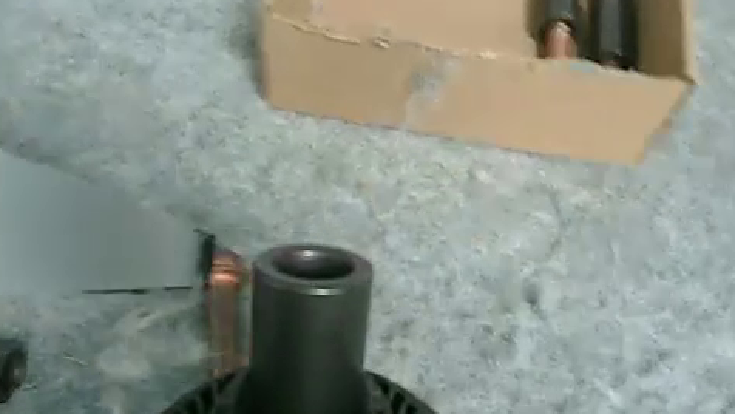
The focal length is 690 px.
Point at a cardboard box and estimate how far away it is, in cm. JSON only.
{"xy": [396, 14], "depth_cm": 31.1}
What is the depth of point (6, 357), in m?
0.217
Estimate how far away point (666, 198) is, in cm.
26.9
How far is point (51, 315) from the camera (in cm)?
23.7
